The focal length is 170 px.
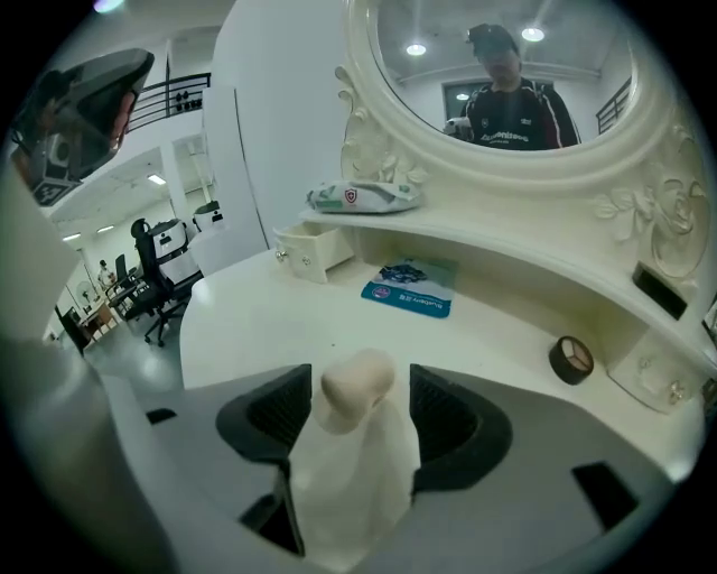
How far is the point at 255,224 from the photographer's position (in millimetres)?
1245

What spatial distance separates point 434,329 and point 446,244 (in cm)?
16.5

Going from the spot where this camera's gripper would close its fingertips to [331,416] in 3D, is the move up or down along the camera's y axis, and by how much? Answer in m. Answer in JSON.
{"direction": "down", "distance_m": 0.046}

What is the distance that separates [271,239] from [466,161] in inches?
52.89

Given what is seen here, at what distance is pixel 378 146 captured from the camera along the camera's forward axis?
265mm

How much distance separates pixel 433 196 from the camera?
250 millimetres

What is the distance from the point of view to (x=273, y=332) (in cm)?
18.8

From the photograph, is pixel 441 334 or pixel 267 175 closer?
pixel 441 334

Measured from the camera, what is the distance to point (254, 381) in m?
0.07

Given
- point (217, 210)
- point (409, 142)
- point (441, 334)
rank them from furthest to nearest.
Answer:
point (217, 210), point (409, 142), point (441, 334)

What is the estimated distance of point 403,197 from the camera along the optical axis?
0.20 meters

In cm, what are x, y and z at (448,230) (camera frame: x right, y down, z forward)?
(9.7, -5.8, 16.2)

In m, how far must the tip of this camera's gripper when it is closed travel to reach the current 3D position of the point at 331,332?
0.08

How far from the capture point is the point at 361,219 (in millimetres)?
232

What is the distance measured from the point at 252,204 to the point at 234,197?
153 millimetres

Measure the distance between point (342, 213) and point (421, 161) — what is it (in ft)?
0.52

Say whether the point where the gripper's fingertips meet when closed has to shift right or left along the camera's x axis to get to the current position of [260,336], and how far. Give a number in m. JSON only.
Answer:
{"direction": "left", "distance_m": 0.110}

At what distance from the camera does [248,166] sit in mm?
982

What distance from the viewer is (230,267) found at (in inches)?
15.12

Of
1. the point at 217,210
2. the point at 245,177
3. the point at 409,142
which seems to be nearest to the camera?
the point at 409,142

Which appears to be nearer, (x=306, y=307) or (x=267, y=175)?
(x=306, y=307)

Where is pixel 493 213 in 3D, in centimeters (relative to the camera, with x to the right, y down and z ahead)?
(19.4, -10.2, 19.2)

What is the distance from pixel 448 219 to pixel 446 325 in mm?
134

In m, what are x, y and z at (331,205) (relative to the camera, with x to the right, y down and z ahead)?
(-0.042, -0.127, 0.254)

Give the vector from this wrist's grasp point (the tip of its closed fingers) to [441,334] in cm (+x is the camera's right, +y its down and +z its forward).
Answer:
(9.3, -0.2, 5.1)

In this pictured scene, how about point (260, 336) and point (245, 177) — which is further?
point (245, 177)

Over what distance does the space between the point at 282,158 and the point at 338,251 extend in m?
0.64
